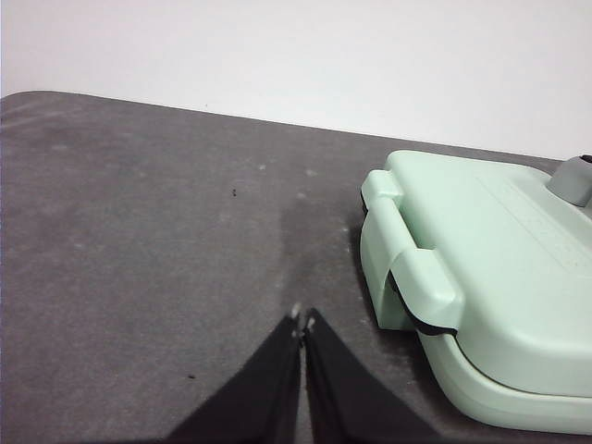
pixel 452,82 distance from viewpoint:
27 in
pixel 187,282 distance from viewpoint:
13 in
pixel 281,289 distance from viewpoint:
13 in
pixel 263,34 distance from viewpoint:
25 in
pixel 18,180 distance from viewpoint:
16 in
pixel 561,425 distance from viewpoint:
9 in
